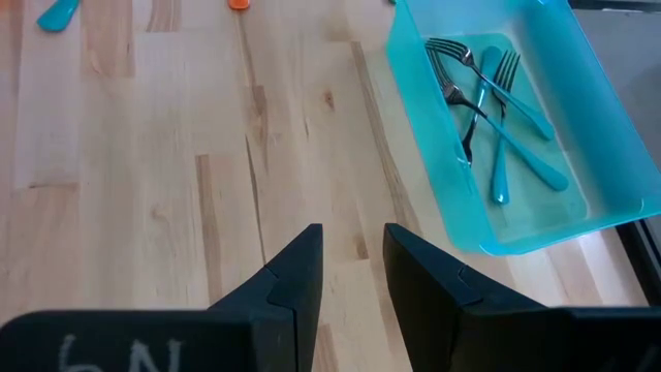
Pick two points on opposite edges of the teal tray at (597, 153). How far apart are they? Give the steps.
True size ≈ 19.4 cm
Edge pixels: (418, 144), (607, 80)
Size in pixels = sqrt((607 - 418)^2 + (144 - 80)^2) = 200 px
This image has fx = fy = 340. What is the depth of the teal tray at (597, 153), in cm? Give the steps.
Depth = focal length * true size / size in pixels = 340 * 19.4 / 200 = 33.0 cm
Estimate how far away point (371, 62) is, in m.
0.35
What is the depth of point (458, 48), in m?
0.37
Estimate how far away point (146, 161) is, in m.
0.28
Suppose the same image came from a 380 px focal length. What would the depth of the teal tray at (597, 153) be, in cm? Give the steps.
Depth = focal length * true size / size in pixels = 380 * 19.4 / 200 = 36.9 cm
